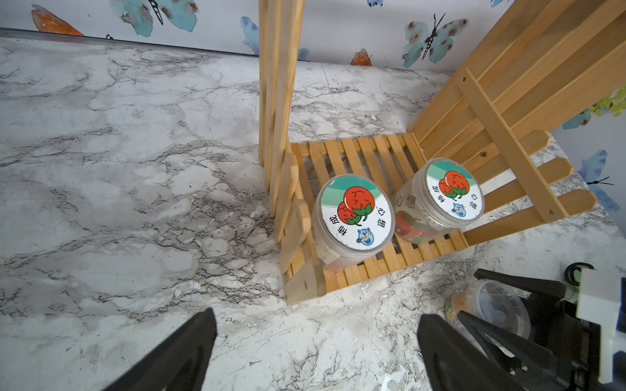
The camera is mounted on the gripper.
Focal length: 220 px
### distance camera the spot at (100, 82)
I need it in m.
0.326

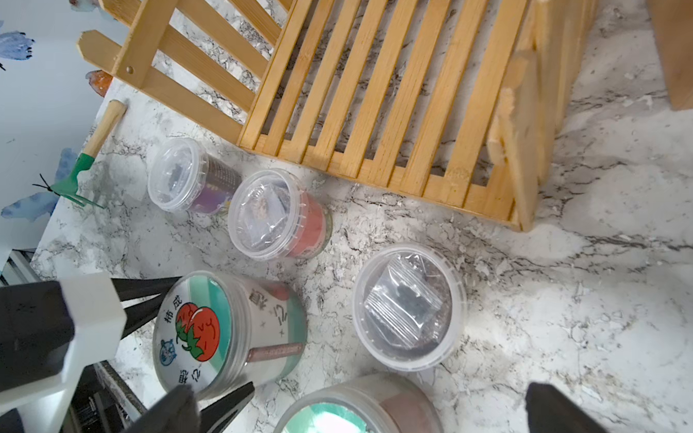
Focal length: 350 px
### distance camera the spot at (106, 8)
I need it in m.
0.251

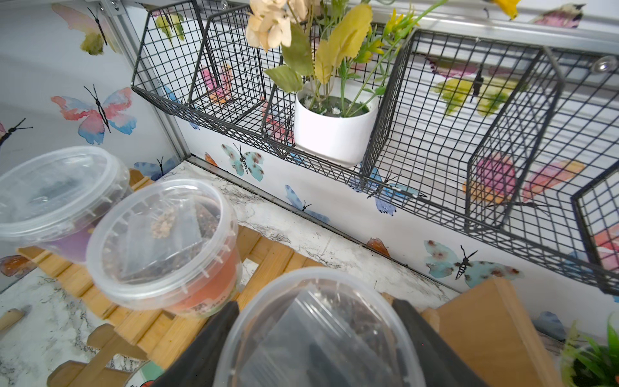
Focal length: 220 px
### distance camera the spot at (184, 126)
I need it in m.
0.636

